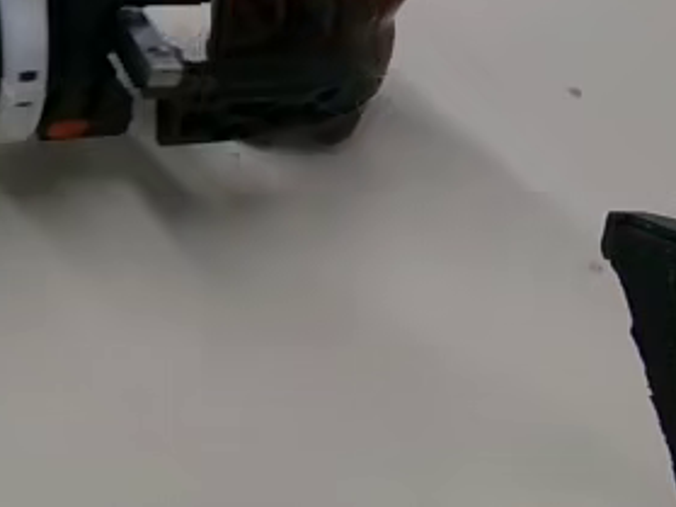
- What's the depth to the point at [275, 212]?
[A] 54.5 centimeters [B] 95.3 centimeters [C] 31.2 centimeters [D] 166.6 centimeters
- [C] 31.2 centimeters
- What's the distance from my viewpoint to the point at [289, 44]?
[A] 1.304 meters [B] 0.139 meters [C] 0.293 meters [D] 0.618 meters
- [C] 0.293 meters
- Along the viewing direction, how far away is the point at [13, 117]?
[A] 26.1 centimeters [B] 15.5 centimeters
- [A] 26.1 centimeters
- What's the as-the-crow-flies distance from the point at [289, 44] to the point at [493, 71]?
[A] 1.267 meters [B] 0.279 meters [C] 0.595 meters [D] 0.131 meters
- [D] 0.131 meters
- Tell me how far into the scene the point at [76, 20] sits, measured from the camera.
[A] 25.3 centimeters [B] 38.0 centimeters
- [A] 25.3 centimeters
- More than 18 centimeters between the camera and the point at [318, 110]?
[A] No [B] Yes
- [B] Yes
